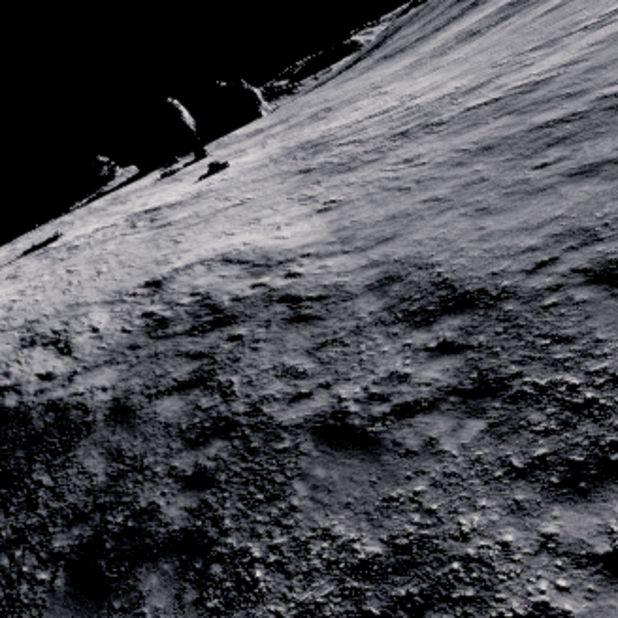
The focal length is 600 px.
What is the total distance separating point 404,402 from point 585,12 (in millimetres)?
23138

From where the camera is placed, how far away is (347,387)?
8.96 metres

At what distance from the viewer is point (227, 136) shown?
243 ft

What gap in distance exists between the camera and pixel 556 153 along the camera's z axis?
12.5 meters

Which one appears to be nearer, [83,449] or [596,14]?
[83,449]

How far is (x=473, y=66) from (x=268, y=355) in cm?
2178

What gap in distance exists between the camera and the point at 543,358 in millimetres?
7413

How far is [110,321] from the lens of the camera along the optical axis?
16875 mm

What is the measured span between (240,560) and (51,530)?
14.0 ft

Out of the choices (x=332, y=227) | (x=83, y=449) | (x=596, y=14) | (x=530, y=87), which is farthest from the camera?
(x=596, y=14)

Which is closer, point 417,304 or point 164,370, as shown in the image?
point 417,304

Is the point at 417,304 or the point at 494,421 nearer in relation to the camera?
the point at 494,421

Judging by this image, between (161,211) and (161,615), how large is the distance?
25722 mm

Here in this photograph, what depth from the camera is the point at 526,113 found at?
1597cm

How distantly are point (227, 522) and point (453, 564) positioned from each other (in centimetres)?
322

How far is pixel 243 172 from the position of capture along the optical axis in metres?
32.0

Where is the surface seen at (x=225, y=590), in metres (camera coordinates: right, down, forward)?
(-0.98, 3.23, 6.81)

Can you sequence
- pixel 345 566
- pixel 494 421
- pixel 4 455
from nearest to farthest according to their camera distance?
pixel 345 566, pixel 494 421, pixel 4 455

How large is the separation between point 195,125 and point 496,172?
66.5 m

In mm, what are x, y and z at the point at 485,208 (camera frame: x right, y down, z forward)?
(3386, -1959, 12025)

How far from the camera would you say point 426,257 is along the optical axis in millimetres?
11451

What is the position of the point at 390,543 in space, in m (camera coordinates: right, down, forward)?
(0.82, 2.41, 6.21)

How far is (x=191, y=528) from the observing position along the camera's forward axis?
26.2 feet
